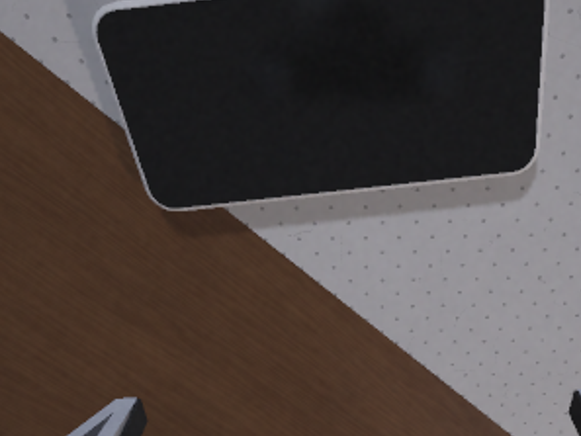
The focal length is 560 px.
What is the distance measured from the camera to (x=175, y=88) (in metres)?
0.204

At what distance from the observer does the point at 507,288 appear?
231mm

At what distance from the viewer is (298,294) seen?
9.58 inches

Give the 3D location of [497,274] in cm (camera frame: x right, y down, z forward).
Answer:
(8.9, 2.4, 22.9)

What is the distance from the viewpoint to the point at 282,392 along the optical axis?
268 mm

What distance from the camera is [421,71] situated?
0.629ft

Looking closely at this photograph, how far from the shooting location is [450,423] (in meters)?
0.267

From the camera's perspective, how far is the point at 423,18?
0.609 ft

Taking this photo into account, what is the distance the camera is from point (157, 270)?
0.245 meters
